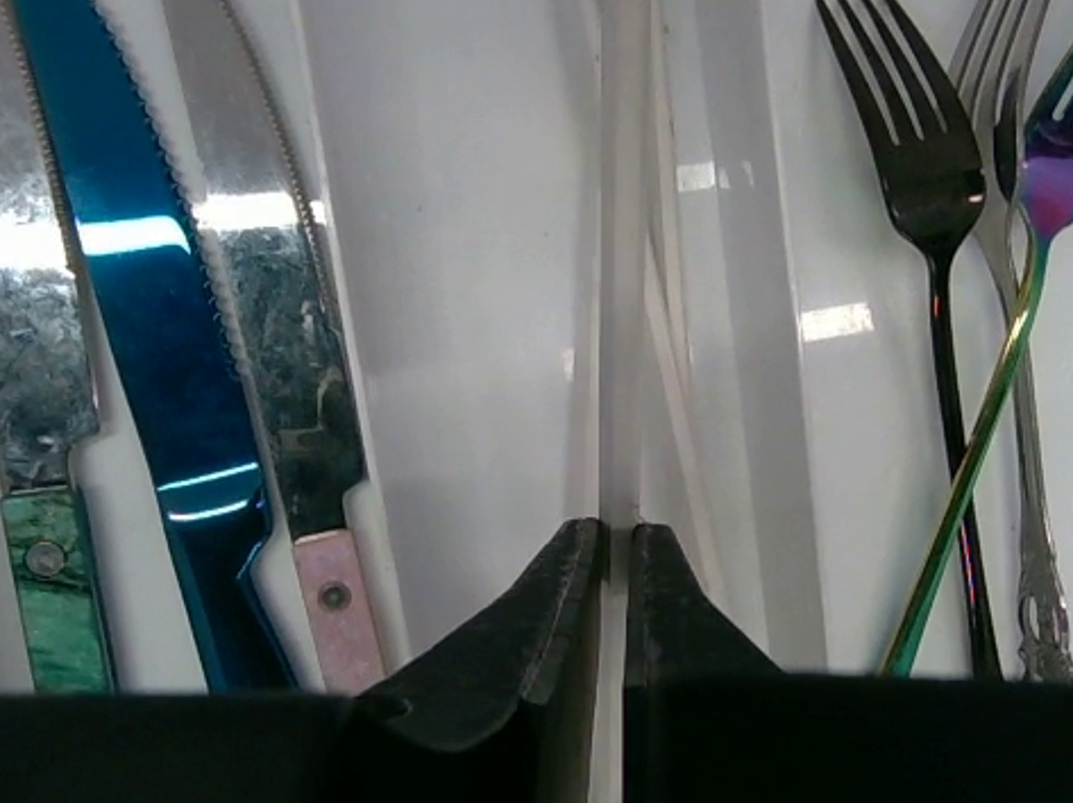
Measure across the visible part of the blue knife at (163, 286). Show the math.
Physical size ≈ 1.9 cm
Opposite edges: (97, 306), (204, 275)
Apparent size = √((204 - 97)² + (306 - 275)²) = 111 px
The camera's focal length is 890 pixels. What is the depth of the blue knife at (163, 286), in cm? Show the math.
Distance from the camera = focal length · physical size / apparent size = 890 · 1.9 / 111 = 15.2 cm
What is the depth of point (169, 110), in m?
0.159
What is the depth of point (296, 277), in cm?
16.7
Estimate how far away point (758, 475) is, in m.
0.198
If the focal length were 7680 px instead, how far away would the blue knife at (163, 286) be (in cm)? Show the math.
Distance from the camera = focal length · physical size / apparent size = 7680 · 1.9 / 111 = 131.5 cm
